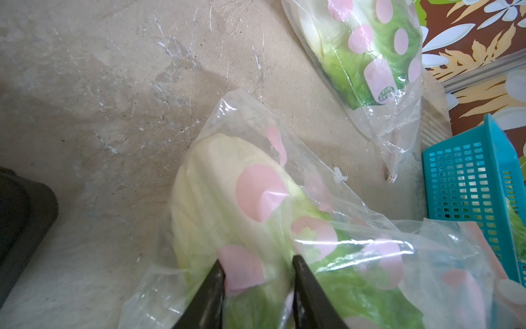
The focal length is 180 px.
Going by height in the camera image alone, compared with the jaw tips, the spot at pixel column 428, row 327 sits lower.
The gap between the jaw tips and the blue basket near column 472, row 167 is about 43.1 cm.
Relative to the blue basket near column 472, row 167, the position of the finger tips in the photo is lower.
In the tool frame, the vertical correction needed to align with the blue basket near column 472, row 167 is 6.3 cm down.
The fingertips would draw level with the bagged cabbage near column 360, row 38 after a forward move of 16.9 cm.
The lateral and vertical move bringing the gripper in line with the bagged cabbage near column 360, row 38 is 10.6 cm to the right and 11.0 cm up.
